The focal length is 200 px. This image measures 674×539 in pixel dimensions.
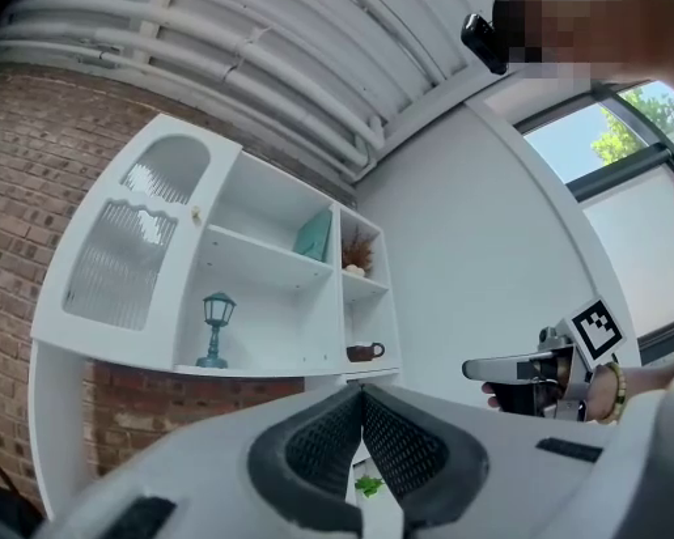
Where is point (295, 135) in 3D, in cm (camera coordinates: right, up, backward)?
(-27.5, 83.7, -112.4)

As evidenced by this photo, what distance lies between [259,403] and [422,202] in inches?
49.83

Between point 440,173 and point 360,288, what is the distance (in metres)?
0.86

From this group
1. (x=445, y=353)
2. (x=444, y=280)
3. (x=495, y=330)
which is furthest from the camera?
(x=444, y=280)

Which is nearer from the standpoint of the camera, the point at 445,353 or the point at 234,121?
the point at 445,353

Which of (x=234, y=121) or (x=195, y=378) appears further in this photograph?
(x=234, y=121)

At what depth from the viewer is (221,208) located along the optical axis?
72.1 cm

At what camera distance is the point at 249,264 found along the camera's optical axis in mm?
595

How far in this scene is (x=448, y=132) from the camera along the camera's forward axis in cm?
105.1

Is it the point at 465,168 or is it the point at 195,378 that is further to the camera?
the point at 465,168

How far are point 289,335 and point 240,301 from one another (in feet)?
0.71

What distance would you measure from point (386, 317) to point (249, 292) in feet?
1.76

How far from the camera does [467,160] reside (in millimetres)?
890

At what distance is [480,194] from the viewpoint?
0.79 meters

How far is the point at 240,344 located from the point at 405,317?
747mm

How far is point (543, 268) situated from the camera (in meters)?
0.50

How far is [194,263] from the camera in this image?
38.8 cm

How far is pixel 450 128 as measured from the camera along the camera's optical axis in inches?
41.08

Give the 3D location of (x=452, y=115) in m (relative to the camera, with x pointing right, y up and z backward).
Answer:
(0.759, 1.100, -1.060)

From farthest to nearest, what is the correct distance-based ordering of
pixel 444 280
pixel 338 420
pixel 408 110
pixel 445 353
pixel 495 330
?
pixel 408 110 > pixel 444 280 > pixel 445 353 > pixel 495 330 > pixel 338 420

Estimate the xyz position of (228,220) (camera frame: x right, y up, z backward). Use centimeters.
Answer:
(-42.1, 19.3, -72.6)

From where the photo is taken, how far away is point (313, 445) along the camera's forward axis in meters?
0.06

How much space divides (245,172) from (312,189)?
0.817 feet
